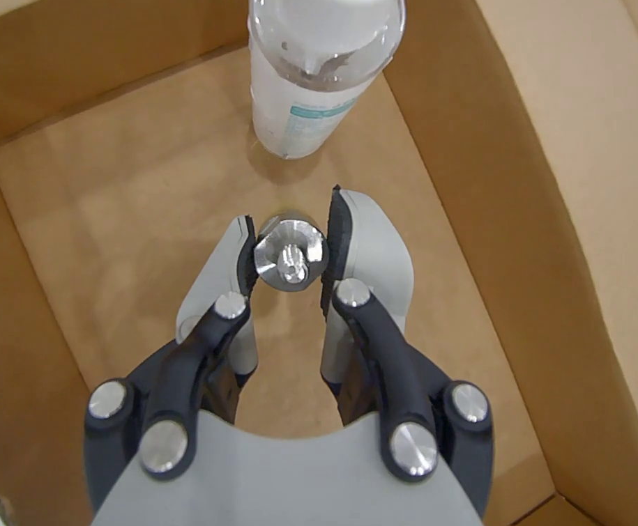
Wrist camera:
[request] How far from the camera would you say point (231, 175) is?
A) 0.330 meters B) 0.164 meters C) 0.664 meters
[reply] B)
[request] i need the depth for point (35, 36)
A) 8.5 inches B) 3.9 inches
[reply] B)
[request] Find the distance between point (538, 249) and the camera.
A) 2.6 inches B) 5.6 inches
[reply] B)
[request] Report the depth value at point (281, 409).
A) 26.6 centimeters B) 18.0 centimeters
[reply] B)
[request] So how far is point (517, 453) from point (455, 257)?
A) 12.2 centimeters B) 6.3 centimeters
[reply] A)
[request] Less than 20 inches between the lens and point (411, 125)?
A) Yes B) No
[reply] A)
